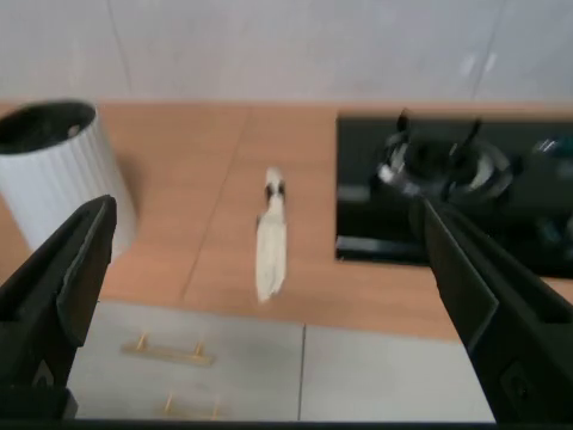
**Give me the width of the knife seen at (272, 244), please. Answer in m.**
That'd be about 0.043 meters.

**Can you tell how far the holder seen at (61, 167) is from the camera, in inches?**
It's 17.8 inches away.

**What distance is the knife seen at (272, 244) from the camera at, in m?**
Its depth is about 0.551 meters.

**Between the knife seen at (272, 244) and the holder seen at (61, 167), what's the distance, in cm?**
It comes to 28.9 centimeters.

